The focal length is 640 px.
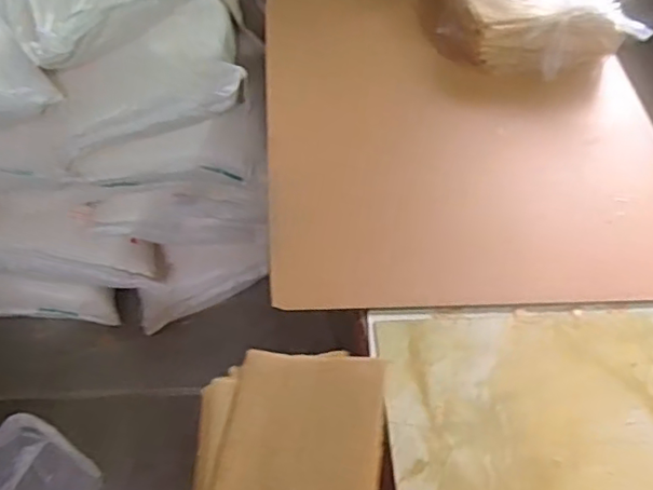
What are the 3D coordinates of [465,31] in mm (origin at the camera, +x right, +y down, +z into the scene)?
(266, -403, 1228)

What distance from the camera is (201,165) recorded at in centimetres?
142.1

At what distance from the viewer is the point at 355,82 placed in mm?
1299

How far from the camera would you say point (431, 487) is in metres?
0.74

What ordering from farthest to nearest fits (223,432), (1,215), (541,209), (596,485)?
(1,215) → (541,209) → (596,485) → (223,432)

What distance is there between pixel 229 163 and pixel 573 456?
93.2cm

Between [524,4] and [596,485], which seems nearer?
[596,485]

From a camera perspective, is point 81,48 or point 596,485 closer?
point 596,485

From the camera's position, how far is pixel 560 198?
3.468 feet

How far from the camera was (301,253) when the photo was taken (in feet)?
3.10

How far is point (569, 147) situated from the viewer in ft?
3.74

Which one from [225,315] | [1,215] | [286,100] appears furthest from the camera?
[225,315]

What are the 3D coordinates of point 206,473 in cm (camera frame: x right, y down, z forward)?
(-8.7, 16.8, 46.7)

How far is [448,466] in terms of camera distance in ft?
2.49

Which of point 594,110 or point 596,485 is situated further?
point 594,110

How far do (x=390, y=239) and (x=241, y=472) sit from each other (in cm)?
58.4

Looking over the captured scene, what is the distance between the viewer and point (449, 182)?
1.07 m

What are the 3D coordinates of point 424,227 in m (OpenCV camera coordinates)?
(0.157, -0.027, 1.015)

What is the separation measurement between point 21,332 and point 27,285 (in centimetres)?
12.5

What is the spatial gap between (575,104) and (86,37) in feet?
3.10

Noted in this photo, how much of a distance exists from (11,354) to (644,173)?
144.1 cm

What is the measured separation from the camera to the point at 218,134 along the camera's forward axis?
54.55 inches

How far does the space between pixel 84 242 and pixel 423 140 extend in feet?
2.82
